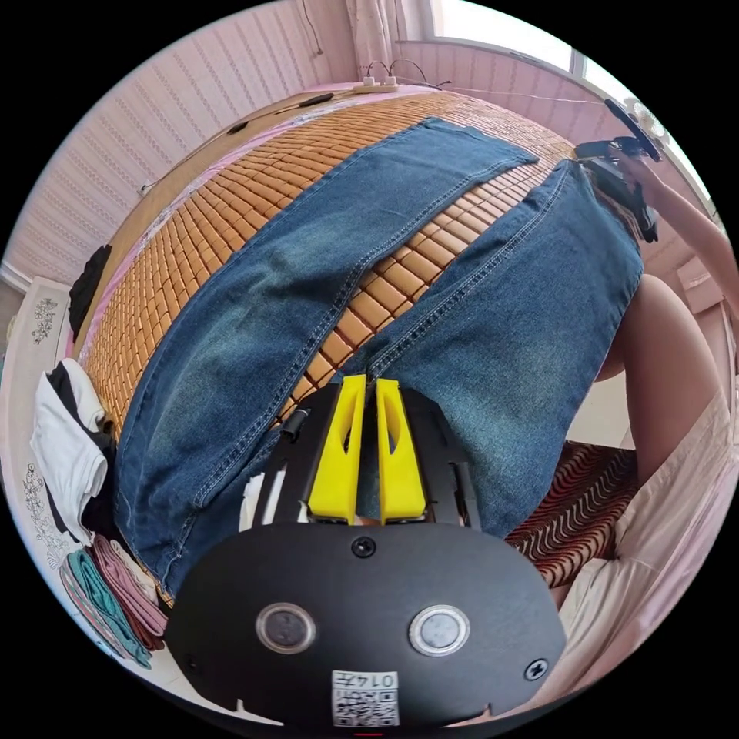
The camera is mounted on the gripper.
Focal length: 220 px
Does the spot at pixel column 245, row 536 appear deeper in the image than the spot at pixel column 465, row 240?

no

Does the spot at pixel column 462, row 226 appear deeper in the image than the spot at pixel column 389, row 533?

yes

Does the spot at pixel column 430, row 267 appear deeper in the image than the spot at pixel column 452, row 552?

yes

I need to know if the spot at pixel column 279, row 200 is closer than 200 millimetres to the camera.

no

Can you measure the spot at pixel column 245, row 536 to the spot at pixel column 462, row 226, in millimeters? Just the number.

313

